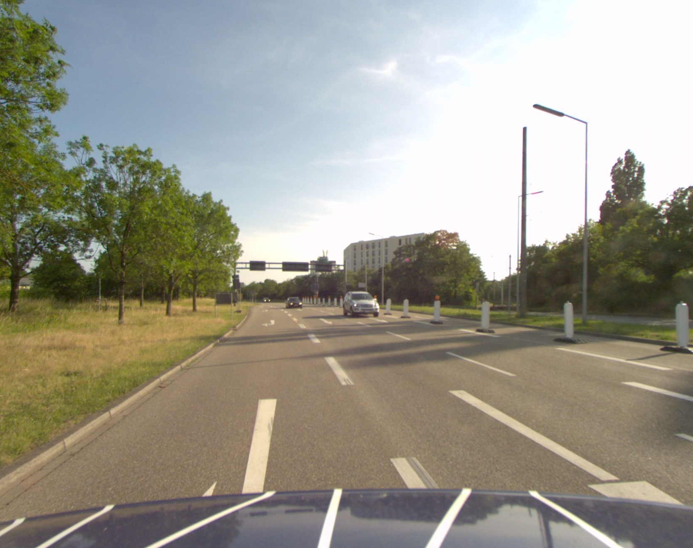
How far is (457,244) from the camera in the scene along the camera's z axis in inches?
2656

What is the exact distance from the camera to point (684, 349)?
9.43 meters

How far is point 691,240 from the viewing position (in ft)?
114

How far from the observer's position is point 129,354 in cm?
1008

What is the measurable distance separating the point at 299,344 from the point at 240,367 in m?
3.87

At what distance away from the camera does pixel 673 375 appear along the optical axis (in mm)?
7810

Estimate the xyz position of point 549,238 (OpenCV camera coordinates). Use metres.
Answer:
(31.37, -5.33, 60.31)

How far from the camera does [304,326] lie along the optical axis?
20.3 meters

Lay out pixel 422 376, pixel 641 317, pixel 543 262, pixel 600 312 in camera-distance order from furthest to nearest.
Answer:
pixel 543 262
pixel 600 312
pixel 641 317
pixel 422 376

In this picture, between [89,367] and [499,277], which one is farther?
[499,277]

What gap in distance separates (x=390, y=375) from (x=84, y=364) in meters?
7.41

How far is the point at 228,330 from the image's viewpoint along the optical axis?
54.1 ft

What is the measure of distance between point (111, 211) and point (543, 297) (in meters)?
54.7

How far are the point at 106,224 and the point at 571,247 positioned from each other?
50.7 metres

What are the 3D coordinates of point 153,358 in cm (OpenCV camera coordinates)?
(-493, 216, 945)

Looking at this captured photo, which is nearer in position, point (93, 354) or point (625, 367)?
point (625, 367)

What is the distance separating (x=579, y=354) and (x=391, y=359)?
17.3 feet

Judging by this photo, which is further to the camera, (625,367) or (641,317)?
(641,317)

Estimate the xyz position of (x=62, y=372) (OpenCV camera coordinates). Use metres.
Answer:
(-6.22, 2.17, 8.06)

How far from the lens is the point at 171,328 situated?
1712 cm

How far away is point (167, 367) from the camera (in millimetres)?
8187

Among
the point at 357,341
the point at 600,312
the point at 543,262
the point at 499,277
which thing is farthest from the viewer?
the point at 499,277

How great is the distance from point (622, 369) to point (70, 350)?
14.6 metres
